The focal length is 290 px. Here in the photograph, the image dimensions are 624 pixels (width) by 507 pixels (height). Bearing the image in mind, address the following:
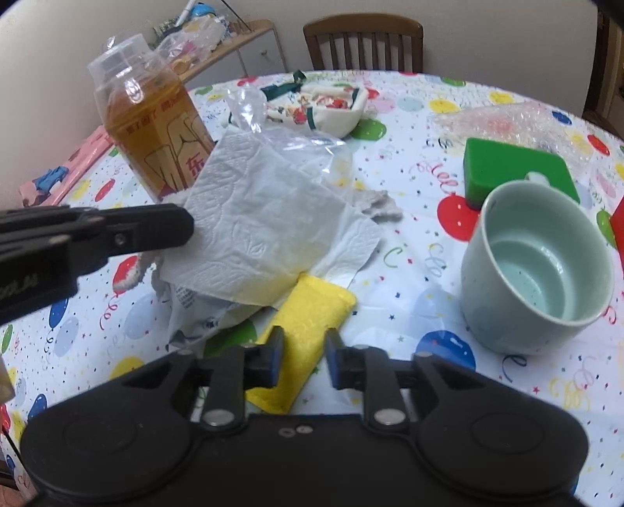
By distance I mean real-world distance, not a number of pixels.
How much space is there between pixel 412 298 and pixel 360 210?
74 millimetres

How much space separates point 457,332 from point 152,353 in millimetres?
220

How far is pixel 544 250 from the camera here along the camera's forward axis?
0.140 meters

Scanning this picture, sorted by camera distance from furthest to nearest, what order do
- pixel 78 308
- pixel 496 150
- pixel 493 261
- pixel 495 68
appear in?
1. pixel 495 68
2. pixel 78 308
3. pixel 496 150
4. pixel 493 261

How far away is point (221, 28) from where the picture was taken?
2.028 ft

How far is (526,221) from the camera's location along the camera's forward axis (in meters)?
0.138

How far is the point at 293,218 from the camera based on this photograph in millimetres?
173

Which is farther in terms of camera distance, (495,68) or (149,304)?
(495,68)

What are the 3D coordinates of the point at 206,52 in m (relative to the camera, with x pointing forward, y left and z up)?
(0.635, 0.288, 0.624)

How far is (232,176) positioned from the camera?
0.147 meters

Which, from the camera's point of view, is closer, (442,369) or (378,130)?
(442,369)

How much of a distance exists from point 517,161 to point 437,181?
80 millimetres

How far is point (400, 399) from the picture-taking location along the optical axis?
0.064 meters

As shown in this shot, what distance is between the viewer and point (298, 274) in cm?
18.9

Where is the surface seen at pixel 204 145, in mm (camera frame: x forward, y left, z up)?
(190, 74, 89)

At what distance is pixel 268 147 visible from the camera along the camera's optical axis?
0.500 ft

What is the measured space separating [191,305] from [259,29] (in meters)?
1.128

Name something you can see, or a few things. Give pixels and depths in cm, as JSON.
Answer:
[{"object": "mug", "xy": [542, 265], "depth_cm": 14.4}, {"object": "green block", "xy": [515, 168], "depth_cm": 18.5}, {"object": "bottle", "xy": [156, 129], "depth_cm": 15.3}, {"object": "yellow sponge cloth", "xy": [308, 324], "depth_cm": 16.1}, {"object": "small white fabric pouch", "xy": [332, 109], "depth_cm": 25.4}]
